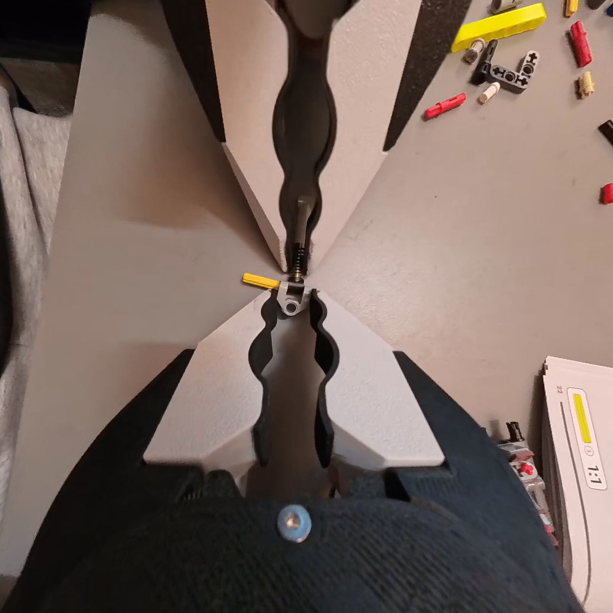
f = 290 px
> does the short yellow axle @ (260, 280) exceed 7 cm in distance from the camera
yes
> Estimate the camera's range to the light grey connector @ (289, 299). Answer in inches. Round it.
6 in
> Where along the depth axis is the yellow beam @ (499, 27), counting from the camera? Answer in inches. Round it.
7 in
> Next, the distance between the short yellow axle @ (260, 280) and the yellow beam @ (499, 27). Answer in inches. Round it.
8 in
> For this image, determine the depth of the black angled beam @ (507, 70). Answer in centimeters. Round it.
17 cm
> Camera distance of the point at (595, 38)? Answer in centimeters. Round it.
18 cm
